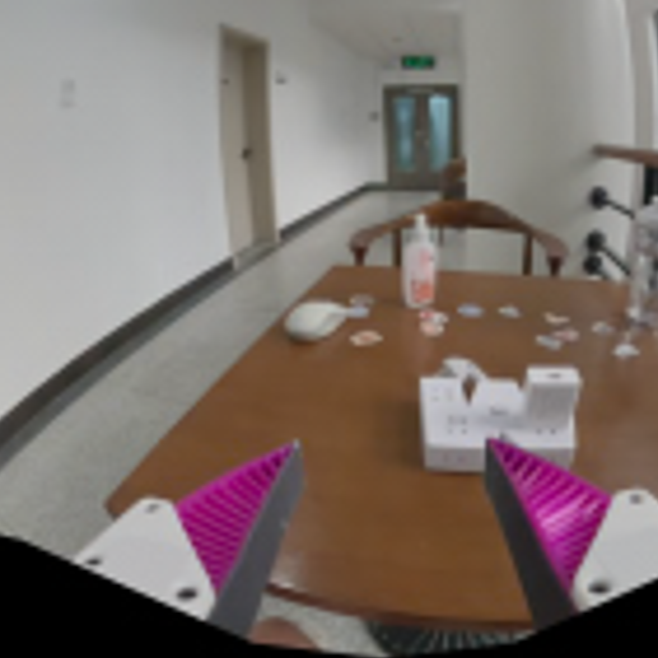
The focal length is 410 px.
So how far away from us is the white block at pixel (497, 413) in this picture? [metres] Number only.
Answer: 0.35
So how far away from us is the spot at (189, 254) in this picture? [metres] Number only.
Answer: 2.77
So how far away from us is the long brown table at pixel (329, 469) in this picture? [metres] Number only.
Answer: 0.36
